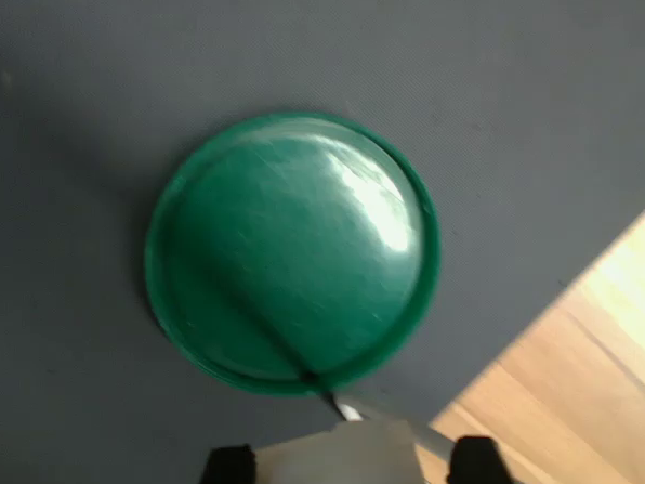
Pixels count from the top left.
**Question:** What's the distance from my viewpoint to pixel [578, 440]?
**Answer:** 24.1cm.

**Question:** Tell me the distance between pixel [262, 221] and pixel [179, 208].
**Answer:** 2.4cm.

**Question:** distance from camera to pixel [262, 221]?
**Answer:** 19.3cm.

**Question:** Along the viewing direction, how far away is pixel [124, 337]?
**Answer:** 20.2cm.

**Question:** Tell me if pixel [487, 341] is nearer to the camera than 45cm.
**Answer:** Yep.

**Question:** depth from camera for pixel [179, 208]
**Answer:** 18.8cm.

